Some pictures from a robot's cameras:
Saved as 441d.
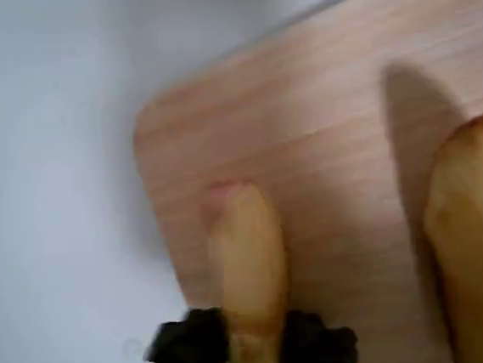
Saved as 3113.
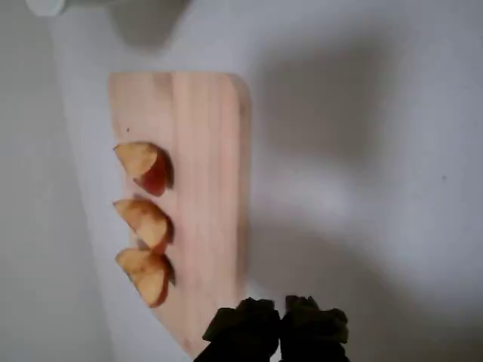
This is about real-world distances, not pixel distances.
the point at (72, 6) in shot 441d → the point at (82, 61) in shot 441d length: 3 centimeters
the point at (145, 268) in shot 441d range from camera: 15 centimeters
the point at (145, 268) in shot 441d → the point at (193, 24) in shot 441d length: 12 centimeters
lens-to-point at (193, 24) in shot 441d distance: 14 centimeters
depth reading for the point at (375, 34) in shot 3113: 6 centimeters
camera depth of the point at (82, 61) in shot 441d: 15 centimeters
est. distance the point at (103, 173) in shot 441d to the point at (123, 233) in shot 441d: 3 centimeters
